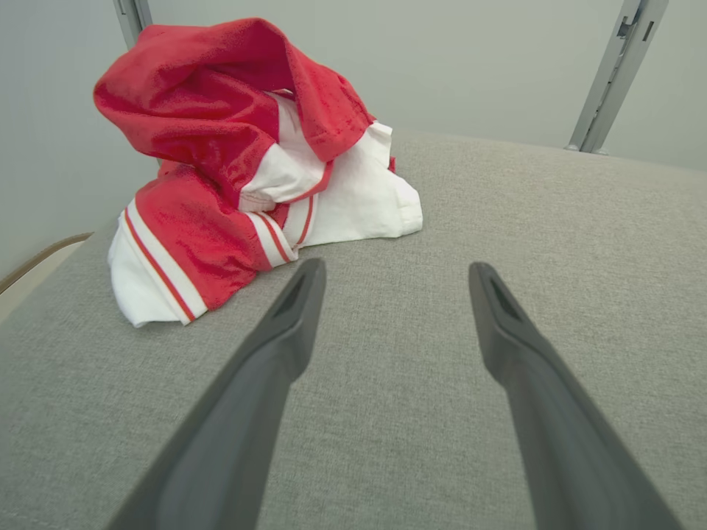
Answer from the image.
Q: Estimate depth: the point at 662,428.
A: about 0.186 m
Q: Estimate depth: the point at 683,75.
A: about 0.632 m
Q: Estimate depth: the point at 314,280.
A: about 0.095 m
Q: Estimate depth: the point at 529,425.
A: about 0.064 m
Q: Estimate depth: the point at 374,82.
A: about 0.784 m
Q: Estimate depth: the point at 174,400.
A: about 0.209 m
